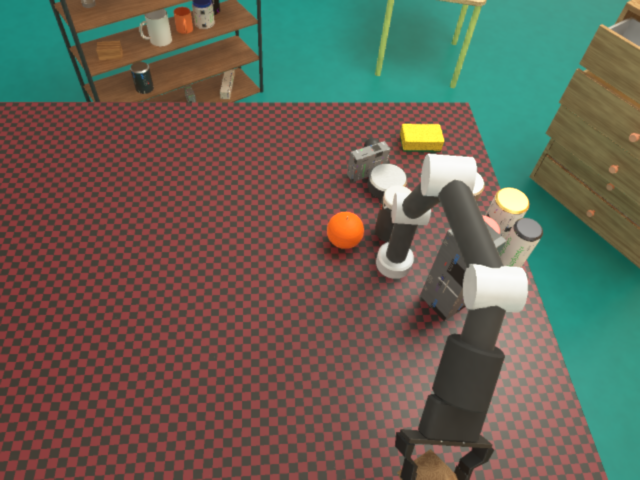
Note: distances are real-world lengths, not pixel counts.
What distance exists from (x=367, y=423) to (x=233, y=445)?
21.9cm

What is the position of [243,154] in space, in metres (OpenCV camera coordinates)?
(-0.177, -0.198, 1.209)

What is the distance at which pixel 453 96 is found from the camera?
2.583m

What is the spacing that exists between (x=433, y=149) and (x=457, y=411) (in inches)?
29.86

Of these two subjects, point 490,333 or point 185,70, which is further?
point 185,70

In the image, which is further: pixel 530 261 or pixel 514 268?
pixel 530 261

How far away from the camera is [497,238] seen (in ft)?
2.766

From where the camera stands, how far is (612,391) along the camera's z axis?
5.651ft

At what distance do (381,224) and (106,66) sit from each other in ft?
4.785

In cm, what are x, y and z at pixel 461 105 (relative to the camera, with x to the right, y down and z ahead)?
(36.9, -35.1, 136.4)

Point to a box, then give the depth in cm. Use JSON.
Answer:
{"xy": [367, 160], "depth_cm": 114.2}

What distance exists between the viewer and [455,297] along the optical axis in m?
0.915

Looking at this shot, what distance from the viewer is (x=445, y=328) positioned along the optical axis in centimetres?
97.6

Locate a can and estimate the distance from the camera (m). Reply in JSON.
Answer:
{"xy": [385, 179], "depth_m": 1.143}

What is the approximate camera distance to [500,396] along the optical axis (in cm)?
90.5

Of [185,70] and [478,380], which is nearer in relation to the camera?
[478,380]

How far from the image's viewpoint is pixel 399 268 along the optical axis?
1.007 metres

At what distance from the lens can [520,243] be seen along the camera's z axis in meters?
0.960

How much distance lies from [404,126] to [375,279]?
16.57 inches
